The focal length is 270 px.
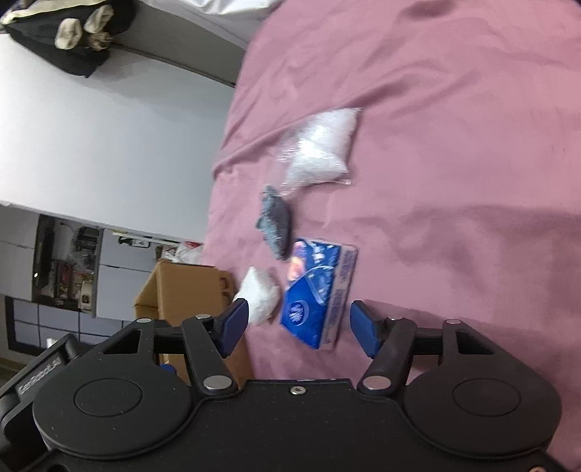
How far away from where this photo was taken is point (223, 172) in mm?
376

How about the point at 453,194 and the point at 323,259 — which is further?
the point at 323,259

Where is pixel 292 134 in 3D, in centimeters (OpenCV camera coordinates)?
(-0.5, -9.8, 24.1)

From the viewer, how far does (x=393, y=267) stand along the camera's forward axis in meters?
0.144

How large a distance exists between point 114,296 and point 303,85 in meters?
2.355

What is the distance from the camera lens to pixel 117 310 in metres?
1.894

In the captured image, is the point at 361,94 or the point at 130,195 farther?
the point at 130,195

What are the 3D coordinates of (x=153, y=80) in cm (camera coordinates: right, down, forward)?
(-73.4, -80.5, 105.5)

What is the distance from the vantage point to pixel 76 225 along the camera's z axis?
6.452 feet

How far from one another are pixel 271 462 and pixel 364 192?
0.523 ft

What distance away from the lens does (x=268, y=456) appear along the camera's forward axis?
3.6cm

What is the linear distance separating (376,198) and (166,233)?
1202 mm

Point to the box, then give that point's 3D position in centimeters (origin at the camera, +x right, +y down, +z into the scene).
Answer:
(181,293), at (-11.8, 5.4, 25.3)

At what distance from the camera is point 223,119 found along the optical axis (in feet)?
4.333

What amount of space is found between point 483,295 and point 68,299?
117.27 inches

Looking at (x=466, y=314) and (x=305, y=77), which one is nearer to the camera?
(x=466, y=314)

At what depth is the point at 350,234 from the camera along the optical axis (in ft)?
0.572

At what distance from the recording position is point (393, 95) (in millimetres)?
157

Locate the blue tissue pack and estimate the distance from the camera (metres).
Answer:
[317, 290], 0.168 metres
